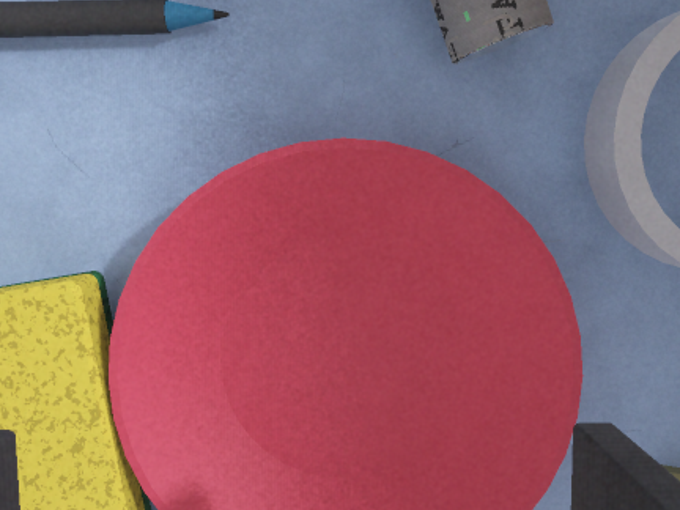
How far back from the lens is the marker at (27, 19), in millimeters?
213 millimeters from the camera.
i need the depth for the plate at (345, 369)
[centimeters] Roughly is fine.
It's about 24 centimeters away.
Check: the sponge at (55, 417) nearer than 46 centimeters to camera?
Yes.
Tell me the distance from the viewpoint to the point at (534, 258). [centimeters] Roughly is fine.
The point at (534, 258) sits about 22 centimeters away.
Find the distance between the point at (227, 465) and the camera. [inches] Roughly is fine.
The camera is 9 inches from the point at (227, 465).
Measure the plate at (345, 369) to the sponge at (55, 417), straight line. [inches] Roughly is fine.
Straight line: 4 inches.
